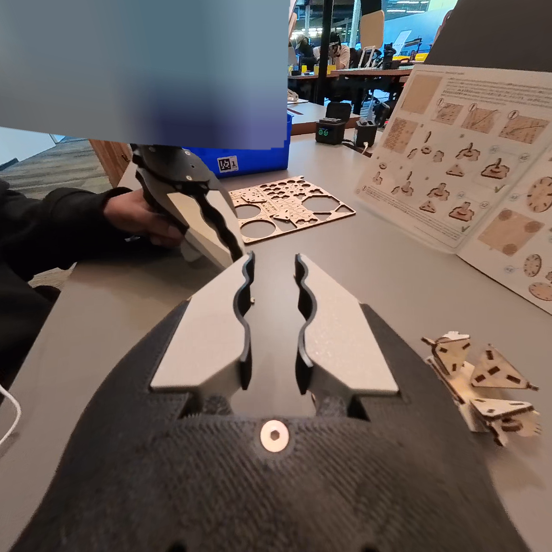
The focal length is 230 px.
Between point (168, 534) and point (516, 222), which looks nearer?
point (168, 534)

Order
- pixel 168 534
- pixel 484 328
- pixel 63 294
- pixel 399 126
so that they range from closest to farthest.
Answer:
pixel 168 534, pixel 484 328, pixel 63 294, pixel 399 126

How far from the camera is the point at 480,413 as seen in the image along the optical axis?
0.14 m

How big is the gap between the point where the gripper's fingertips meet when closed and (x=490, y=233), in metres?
0.25

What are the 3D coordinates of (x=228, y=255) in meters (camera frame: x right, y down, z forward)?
(-0.047, -0.020, 0.230)

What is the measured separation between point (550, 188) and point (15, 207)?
59.5 cm

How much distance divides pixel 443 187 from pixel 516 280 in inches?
5.09

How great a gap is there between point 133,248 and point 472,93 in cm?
45.1

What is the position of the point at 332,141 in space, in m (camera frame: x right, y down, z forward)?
(0.158, -0.378, 0.650)

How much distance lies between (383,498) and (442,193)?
0.34 meters

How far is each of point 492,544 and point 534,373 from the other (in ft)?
0.70

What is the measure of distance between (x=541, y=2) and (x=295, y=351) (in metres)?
0.42

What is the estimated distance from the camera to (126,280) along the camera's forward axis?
0.28m

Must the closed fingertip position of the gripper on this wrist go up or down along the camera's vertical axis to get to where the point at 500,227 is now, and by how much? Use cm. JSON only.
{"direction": "up", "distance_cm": 3.7}

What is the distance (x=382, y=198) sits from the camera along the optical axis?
1.138ft

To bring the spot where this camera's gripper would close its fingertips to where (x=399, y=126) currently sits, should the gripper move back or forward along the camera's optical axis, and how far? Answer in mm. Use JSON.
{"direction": "forward", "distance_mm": 165}

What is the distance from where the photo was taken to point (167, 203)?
0.707 ft

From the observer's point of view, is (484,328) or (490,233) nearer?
(484,328)

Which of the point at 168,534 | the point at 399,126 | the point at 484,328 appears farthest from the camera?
the point at 399,126

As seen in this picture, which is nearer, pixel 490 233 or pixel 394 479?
pixel 394 479

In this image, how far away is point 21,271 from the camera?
1.061ft

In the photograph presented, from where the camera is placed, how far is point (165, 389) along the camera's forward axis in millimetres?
63

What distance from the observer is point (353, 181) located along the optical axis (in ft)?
1.51

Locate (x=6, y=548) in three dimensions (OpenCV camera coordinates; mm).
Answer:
(-143, 145, 123)

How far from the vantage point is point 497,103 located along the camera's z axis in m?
0.23

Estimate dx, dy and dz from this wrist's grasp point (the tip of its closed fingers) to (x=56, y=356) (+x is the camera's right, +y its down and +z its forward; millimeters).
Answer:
(-195, 85, 52)

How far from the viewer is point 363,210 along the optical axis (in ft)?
1.22
